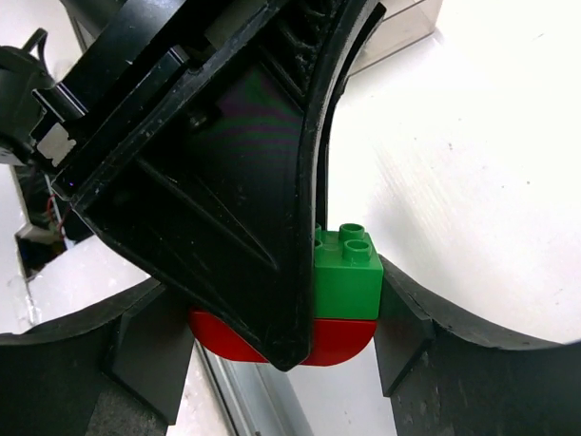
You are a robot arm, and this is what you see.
Camera-to-red brick @ (346, 338) range?
Options: 0.074 m | 0.125 m
0.125 m
Judging from the image, how far is the red brick @ (346, 338) from point (121, 244)?
Options: 0.142 m | 0.076 m
0.076 m
Which object lies further away from the lens, point (531, 246) or point (149, 85)?
Options: point (149, 85) | point (531, 246)
point (531, 246)
Depth ordering question: point (255, 316) in front of point (173, 93) relative to the camera?
Options: Yes | No
No
what is distance of point (366, 113) to the camera
Options: 0.385 m | 0.224 m
0.385 m
